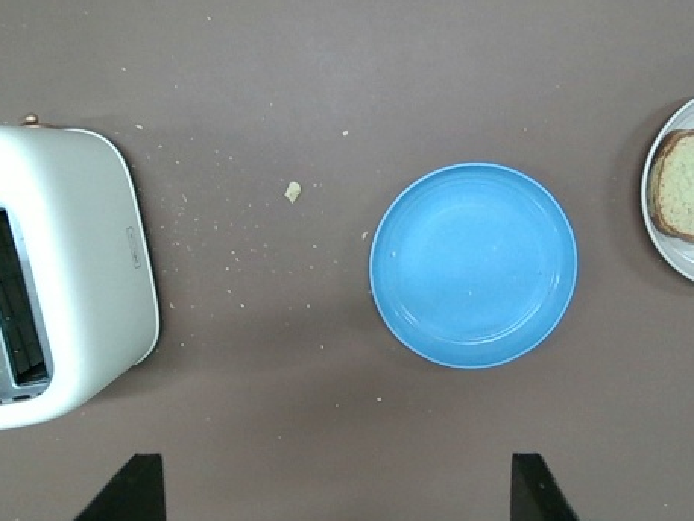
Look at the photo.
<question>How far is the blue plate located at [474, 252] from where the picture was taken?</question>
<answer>roughly 57.9cm</answer>
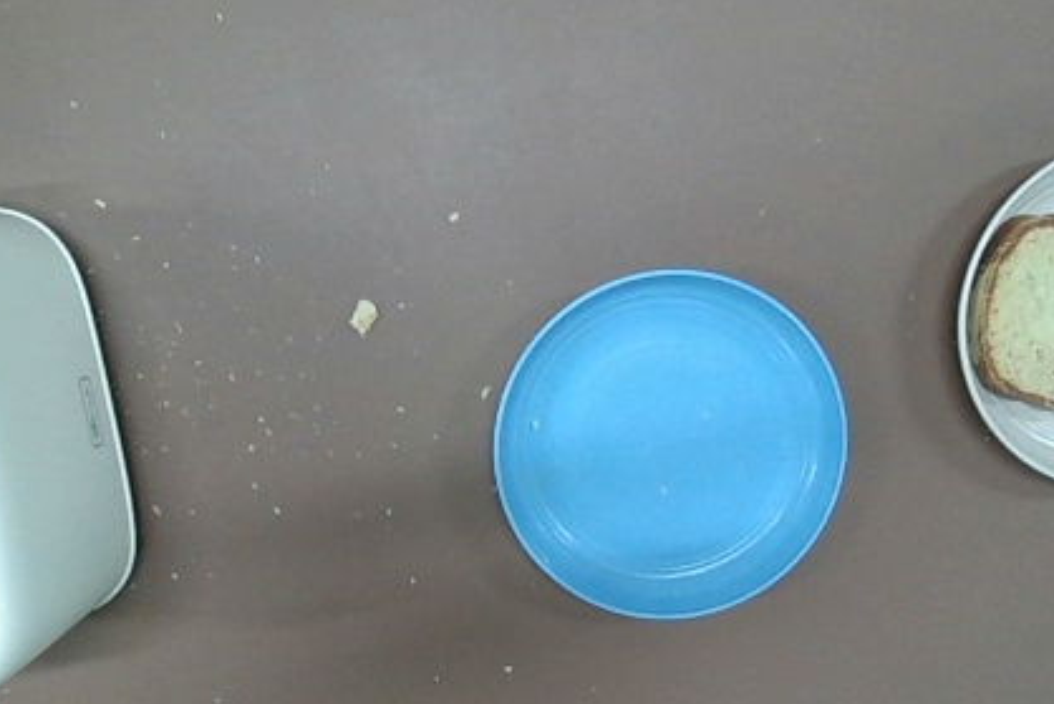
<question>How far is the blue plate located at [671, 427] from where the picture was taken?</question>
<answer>roughly 56.5cm</answer>
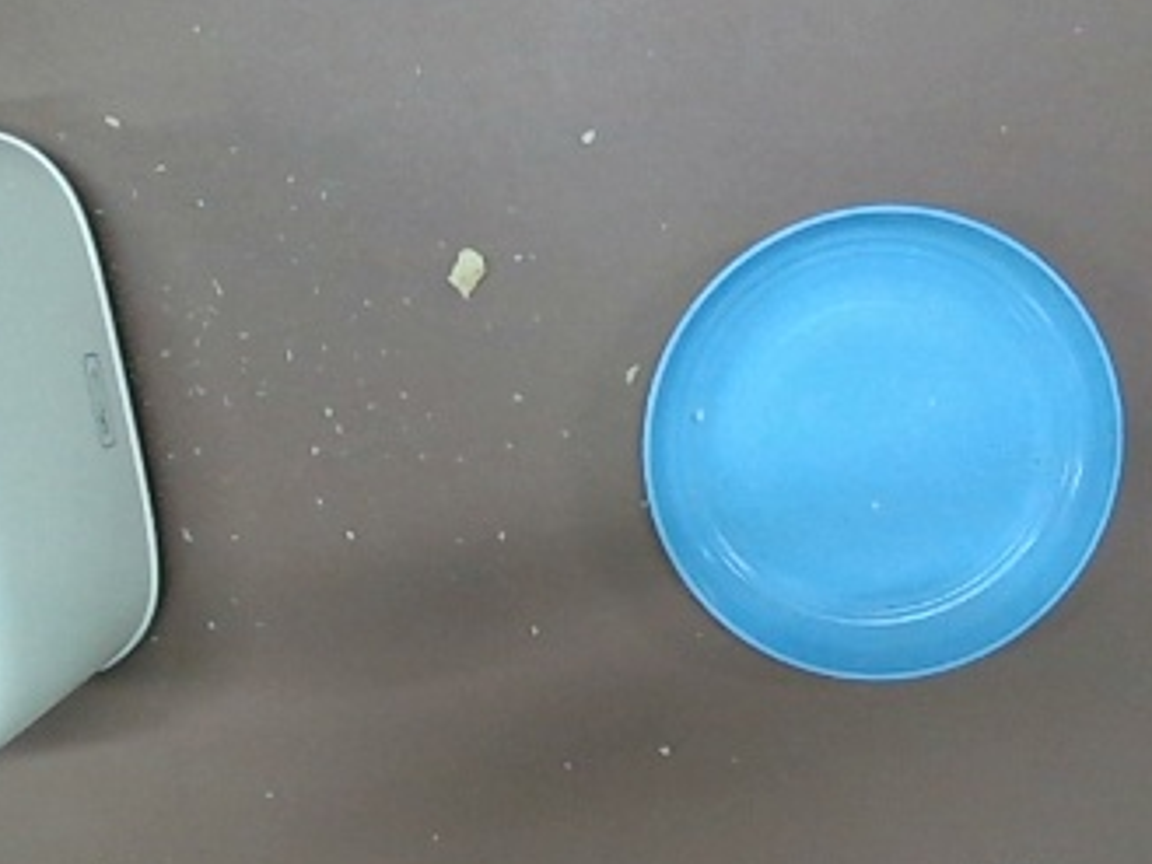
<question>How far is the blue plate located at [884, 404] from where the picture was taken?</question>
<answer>roughly 57.7cm</answer>
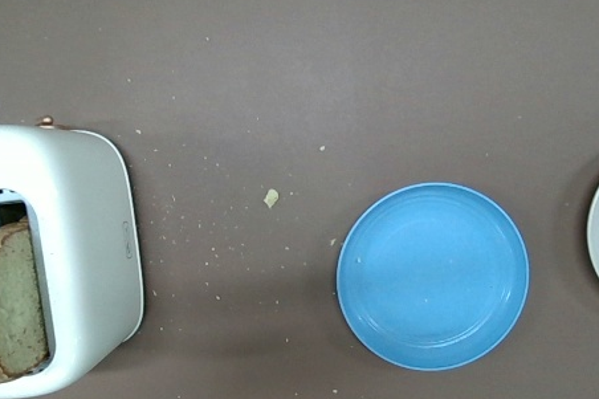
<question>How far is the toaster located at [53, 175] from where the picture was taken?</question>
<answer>roughly 40.1cm</answer>
